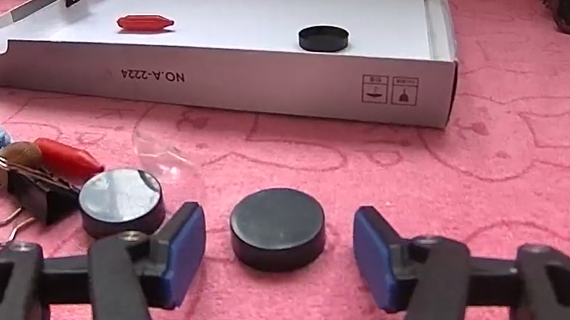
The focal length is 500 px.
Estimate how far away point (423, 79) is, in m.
0.225
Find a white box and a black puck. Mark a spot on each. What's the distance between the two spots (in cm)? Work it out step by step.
White box: pixel (219, 89), depth ~ 25.2 cm
Black puck: pixel (277, 229), depth ~ 16.6 cm
Gap across the image ~ 5.7 cm
Depth gap = 25.2 - 16.6 = 8.6 cm
Total distance = sqrt(gap across the image**2 + depth gap**2) = sqrt(5.7**2 + 8.6**2) = 10.3 cm
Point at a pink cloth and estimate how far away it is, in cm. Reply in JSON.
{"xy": [552, 205], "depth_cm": 17.9}
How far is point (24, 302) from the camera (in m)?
0.066
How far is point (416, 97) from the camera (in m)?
0.230
